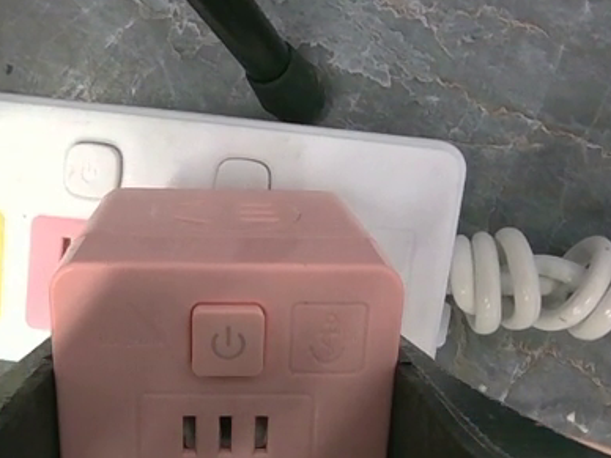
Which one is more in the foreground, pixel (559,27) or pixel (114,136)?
pixel (114,136)
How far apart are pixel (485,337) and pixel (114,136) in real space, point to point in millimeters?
approximately 134 millimeters
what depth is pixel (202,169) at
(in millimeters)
approximately 187 millimeters
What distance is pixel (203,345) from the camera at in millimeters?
approximately 110 millimeters
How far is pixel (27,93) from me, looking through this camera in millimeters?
approximately 211 millimeters
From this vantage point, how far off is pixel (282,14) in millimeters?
approximately 212 millimeters
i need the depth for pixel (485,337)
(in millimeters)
approximately 228 millimeters
